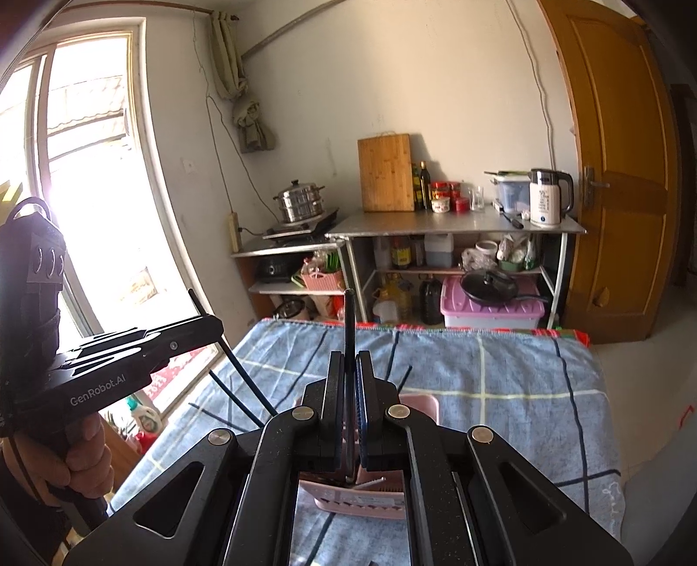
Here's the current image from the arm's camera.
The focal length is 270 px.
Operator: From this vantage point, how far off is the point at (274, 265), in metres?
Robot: Its depth is about 1.606 metres.
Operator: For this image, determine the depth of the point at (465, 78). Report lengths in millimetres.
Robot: Close to 989 millimetres.
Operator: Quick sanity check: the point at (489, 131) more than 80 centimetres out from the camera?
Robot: Yes
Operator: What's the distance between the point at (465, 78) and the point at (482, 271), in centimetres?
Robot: It comes to 107.9 centimetres.
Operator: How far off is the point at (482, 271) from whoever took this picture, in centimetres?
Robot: 126.4 centimetres.
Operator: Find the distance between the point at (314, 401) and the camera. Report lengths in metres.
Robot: Roughly 0.089 metres from the viewpoint.
